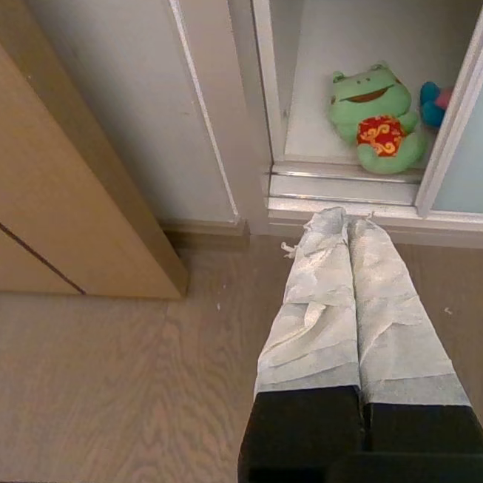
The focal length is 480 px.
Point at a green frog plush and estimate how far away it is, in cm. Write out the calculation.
Pixel: (374, 120)
Endpoints: (350, 76), (408, 167)
Apparent span = sqrt((408 - 350)^2 + (167 - 76)^2) = 108 px
True span ≈ 16.8 cm
Depth = focal length * true span / apparent span = 480 * 16.8 / 108 = 74.7 cm
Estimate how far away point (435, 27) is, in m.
0.889
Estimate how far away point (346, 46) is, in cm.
87.5
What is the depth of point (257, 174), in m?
0.643
